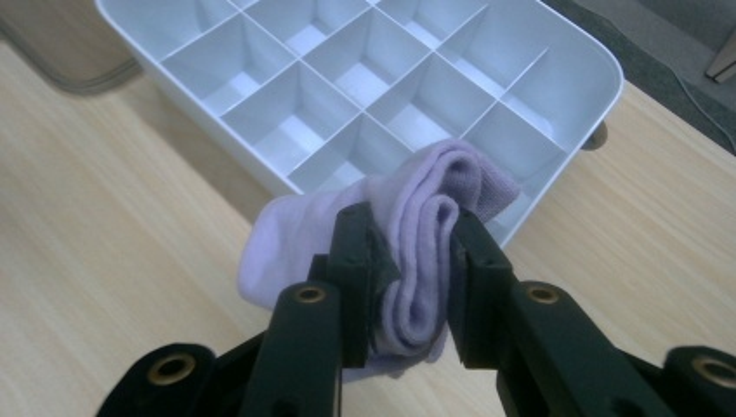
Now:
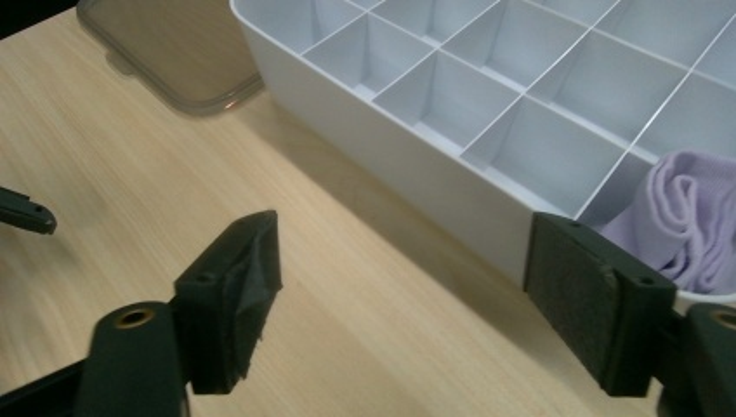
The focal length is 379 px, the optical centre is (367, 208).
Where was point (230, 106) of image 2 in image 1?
[111, 88]
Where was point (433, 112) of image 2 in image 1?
[305, 106]
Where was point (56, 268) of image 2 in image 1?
out of view
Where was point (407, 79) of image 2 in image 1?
[270, 85]
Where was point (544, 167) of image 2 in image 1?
[386, 167]
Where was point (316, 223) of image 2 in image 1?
[192, 208]
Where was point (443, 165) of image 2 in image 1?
[277, 180]
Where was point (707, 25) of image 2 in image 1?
[530, 51]
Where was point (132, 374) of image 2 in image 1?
on the gripper
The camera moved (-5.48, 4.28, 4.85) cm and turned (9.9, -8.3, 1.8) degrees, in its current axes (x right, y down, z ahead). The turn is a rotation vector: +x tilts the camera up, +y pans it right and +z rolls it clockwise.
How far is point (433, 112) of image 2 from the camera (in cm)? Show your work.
Same point in image 1: (305, 106)
Lens distortion: small
With the camera's turn undone = (305, 106) rotated by (-9.9, 8.3, -1.8) degrees = (360, 176)
Shift in x = 360 − 433 = -73 px
Pixels from centre = 360 − 367 = -7 px
Depth = (focal length × move right − pixels from centre × move ahead) ÷ shift = (379 × (-5.48) − (-7) × 4.85) ÷ (-73) = (-2076.92 − (-33.95)) ÷ (-73) = -2042.97 ÷ (-73) = 28.0 cm
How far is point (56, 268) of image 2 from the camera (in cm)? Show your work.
Same point in image 1: out of view, so can't triangulate
Depth ≈ 23.1 cm
